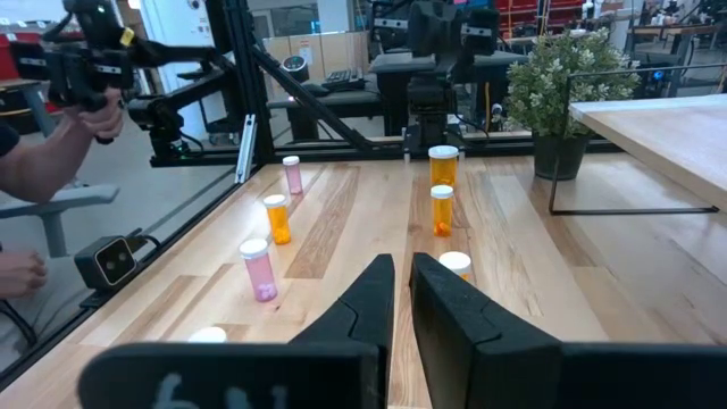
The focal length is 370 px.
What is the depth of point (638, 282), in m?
0.363
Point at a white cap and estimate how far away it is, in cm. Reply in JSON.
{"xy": [443, 191], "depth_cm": 44.9}
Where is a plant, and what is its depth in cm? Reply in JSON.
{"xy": [563, 56], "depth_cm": 51.4}
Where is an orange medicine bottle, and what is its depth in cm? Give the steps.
Position in the image: (276, 202)
Edges: (274, 196), (280, 243)
Size in pixels = sqrt((280 - 274)**2 + (243 - 196)**2) = 47 px
Real size ~ 6.4 cm
Depth = focal length * real size / size in pixels = 370 * 6.4 / 47 = 50.4 cm
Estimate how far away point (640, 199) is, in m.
0.521
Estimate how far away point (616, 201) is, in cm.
51.9
